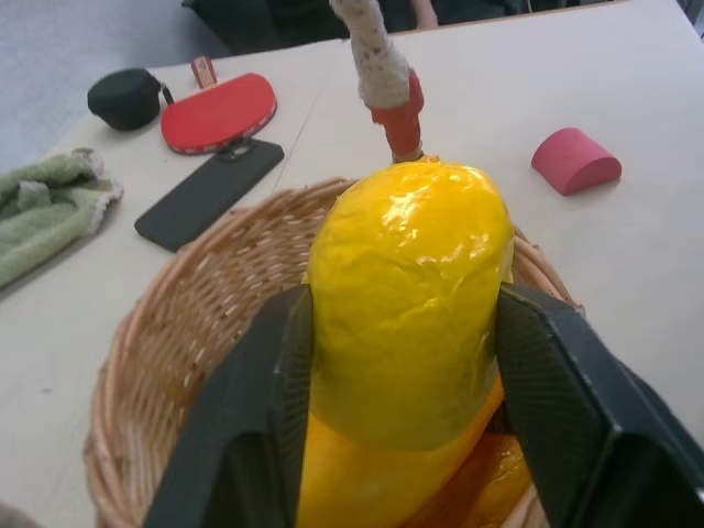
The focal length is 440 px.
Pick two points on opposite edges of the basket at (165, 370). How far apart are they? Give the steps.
Physical size ≈ 15.7 cm
Edges: (89, 487), (283, 191)
Size in pixels = sqrt((283 - 89)^2 + (487 - 191)^2) = 354 px
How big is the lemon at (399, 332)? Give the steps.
Physical size ≈ 7.0 cm
Edges: (384, 448), (424, 160)
Size in pixels = sqrt((424 - 384)^2 + (448 - 160)^2) = 291 px
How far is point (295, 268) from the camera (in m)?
0.257
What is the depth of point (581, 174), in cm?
31.8
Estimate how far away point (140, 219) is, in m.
0.422
